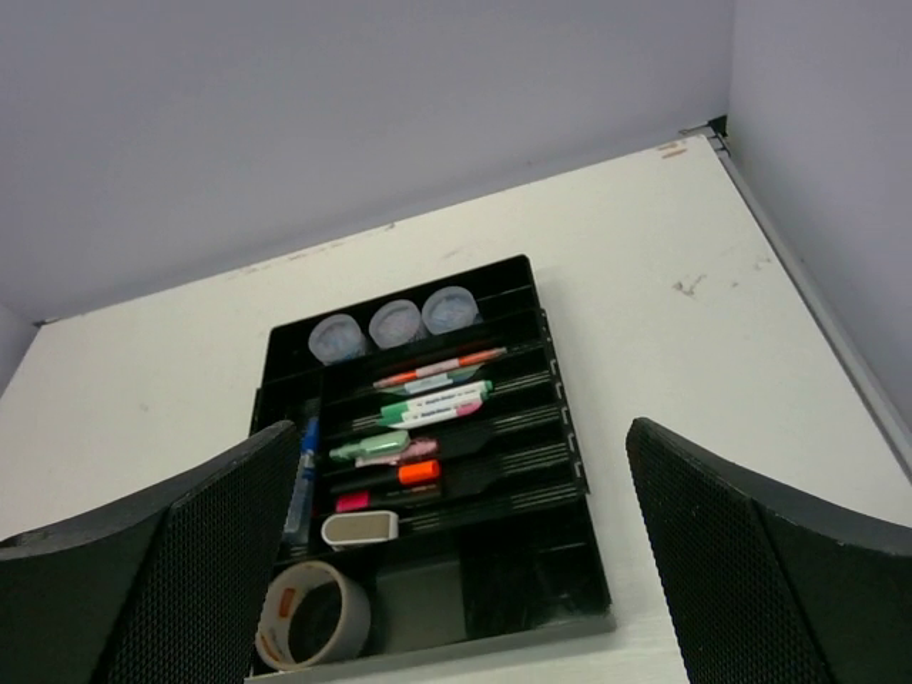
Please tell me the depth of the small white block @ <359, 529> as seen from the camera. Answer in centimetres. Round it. approx. 50 cm
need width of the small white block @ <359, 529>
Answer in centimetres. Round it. approx. 3 cm
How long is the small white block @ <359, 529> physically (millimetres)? approx. 68 mm
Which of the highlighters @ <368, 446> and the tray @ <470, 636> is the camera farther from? the highlighters
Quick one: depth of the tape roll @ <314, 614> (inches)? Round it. approx. 20 in
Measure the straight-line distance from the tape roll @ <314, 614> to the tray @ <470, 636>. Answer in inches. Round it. approx. 6 in
